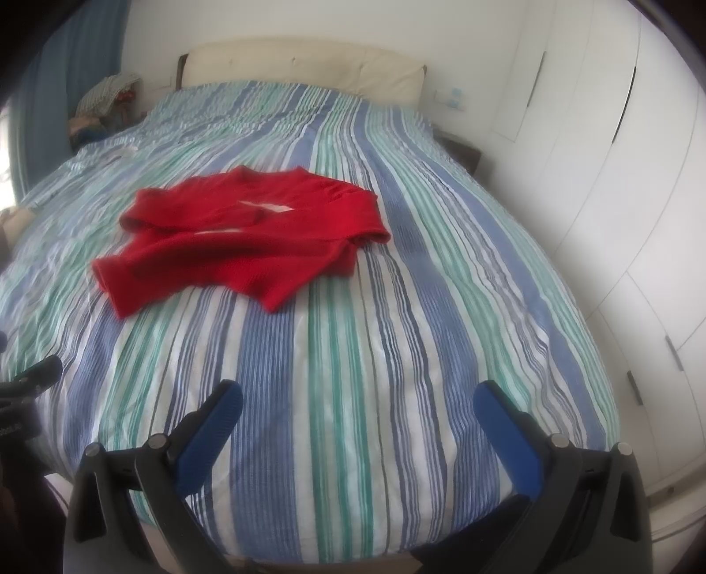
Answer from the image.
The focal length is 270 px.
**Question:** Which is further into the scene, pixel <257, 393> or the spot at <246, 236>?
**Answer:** The spot at <246, 236>.

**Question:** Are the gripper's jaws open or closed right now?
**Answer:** The gripper is open, with a wide gap between its jaws.

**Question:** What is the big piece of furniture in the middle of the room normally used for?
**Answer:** Sleeping and resting.

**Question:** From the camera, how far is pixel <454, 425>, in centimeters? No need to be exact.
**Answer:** 23 centimeters.

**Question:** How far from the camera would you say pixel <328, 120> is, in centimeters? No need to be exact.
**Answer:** 110 centimeters.

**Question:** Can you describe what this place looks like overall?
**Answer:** This is a bedroom with a large bed covered in blue, green and white stripes, and a red long-sleeved top lies on it. White cabinets with dark handles line the right side, and a blue curtain hangs on the left. Parts of a gripper with blue pads show at the bottom of the view.

